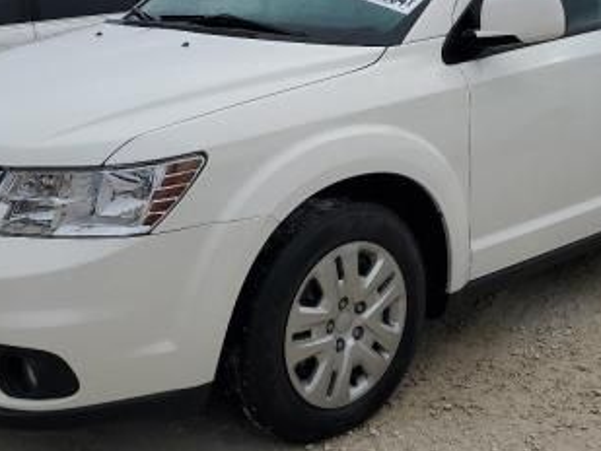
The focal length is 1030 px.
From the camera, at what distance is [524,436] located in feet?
11.0

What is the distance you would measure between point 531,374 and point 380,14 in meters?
1.44

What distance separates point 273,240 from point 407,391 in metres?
0.98

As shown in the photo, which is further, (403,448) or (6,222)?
(403,448)

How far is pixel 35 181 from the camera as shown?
278 cm

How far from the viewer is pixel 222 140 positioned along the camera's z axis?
9.32 feet

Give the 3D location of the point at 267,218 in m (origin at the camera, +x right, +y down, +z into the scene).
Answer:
(-0.09, -0.02, 2.92)

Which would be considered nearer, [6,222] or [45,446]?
[6,222]

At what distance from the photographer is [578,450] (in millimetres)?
3264

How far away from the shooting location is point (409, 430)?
341 centimetres

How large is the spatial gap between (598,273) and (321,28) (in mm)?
2126

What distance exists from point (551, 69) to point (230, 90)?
1328 mm

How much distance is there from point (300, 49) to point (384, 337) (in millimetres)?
964

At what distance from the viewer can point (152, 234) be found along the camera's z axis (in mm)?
2747

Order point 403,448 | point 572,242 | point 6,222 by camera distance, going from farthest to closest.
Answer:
point 572,242, point 403,448, point 6,222

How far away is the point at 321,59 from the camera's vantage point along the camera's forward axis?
3.21 meters

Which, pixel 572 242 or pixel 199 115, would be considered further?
pixel 572 242

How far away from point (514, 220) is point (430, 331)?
0.72m

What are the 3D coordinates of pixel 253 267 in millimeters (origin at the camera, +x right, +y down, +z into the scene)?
(-133, 120, 2996)

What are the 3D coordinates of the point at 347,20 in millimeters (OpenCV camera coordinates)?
(159, -697, 3466)

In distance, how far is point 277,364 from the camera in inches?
120

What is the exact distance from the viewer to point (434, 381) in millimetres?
3760

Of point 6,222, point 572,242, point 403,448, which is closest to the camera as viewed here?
point 6,222
